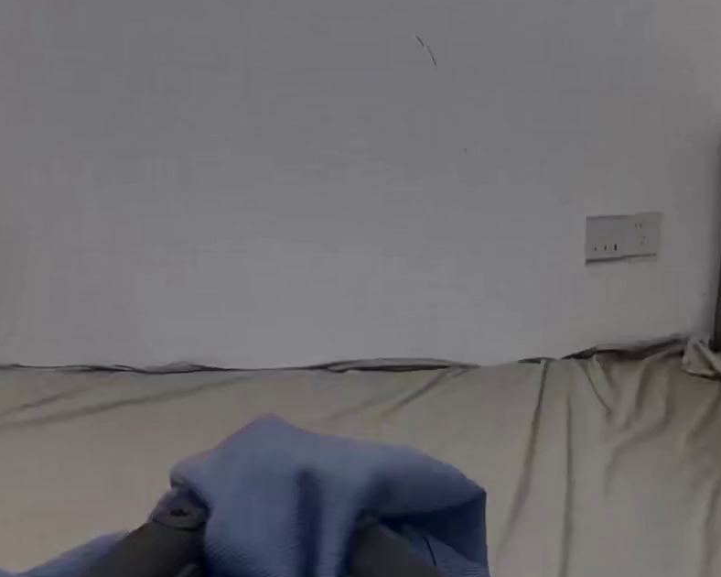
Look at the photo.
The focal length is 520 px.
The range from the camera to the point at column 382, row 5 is 90.7 cm.
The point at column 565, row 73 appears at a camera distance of 93.4 cm.
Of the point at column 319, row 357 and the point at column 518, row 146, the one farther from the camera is the point at column 319, row 357.
